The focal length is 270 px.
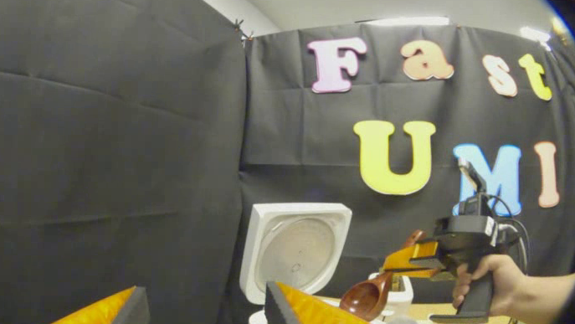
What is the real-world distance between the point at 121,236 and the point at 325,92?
3.520 ft

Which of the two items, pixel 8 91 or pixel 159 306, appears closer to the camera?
pixel 8 91

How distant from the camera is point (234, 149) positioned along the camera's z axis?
48.50 inches

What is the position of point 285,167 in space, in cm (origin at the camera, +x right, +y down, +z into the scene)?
(-0.6, 2.5, 118.4)

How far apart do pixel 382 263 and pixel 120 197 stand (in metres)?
1.003

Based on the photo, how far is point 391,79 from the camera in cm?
112.5

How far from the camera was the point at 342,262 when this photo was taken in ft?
3.351

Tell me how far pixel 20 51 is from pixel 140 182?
0.586 meters

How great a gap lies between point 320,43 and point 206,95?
0.687 metres

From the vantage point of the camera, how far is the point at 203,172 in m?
1.025

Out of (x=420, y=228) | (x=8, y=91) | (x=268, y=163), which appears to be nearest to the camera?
(x=8, y=91)

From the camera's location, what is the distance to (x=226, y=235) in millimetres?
1140

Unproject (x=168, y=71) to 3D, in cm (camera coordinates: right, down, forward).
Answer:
(-41.6, -38.9, 86.4)

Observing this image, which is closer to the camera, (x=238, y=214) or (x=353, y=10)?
(x=238, y=214)

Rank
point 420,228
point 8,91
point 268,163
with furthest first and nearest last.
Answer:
point 268,163 > point 420,228 > point 8,91

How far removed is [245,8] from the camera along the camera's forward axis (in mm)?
2452

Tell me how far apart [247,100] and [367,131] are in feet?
2.067

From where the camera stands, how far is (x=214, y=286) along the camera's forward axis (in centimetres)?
105.4

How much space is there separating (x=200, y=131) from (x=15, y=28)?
0.802m

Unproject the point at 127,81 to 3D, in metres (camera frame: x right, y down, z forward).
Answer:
(-0.480, -0.298, 0.691)

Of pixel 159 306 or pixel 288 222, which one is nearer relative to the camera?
pixel 288 222

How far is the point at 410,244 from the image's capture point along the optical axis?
35.8 cm

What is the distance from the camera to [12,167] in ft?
1.187
